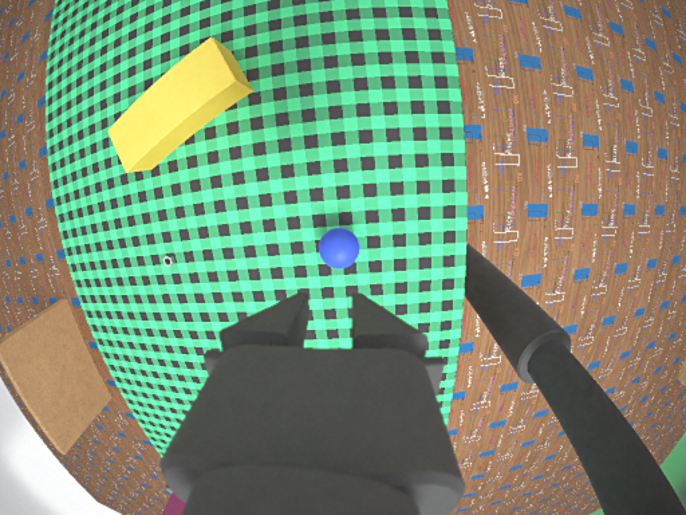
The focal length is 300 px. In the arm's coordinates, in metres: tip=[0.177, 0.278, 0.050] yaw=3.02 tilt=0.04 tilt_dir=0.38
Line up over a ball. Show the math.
Ball: pixel (339, 248)
Going straight down, the gripper lands at: (340, 252)
Gap right in the image ≈ -0.001 m
Gap up in the image ≈ 0.004 m
Image right, in the arm's axes = (cos(yaw), sin(yaw)) = (cos(3.02), sin(3.02)) = (-0.993, 0.121)
Image up, in the arm's axes = (-sin(yaw), cos(yaw)) = (-0.121, -0.993)
Move = gap right × image right + gap up × image up = -0.001 × (-0.993, 0.121) + 0.004 × (-0.121, -0.993) = (0.001, -0.004) m
Goal = tip + move = (0.177, 0.278) + (0.001, -0.004) = (0.178, 0.274) m
Length of the move = √(0.001² + (-0.004)²) = 0.004 m
Lined up before the move (within 0.02 m)? 0.004 < 0.02, so yes
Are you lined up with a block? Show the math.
Block: pixel (178, 106)
Going straight down, the gripper lands at: (340, 252)
Gap right in the image ≈ -0.149 m
Gap up in the image ≈ 0.143 m
Image right, in the arm's axes = (cos(yaw), sin(yaw)) = (cos(3.02), sin(3.02)) = (-0.993, 0.121)
Image up, in the arm's axes = (-sin(yaw), cos(yaw)) = (-0.121, -0.993)
Move = gap right × image right + gap up × image up = -0.149 × (-0.993, 0.121) + 0.143 × (-0.121, -0.993) = (0.131, -0.160) m
Goal = tip + move = (0.177, 0.278) + (0.131, -0.160) = (0.308, 0.118) m
Length of the move = √(0.131² + (-0.160)²) = 0.207 m
Lined up (within 0.02 m)? 0.207 ≥ 0.02, so no
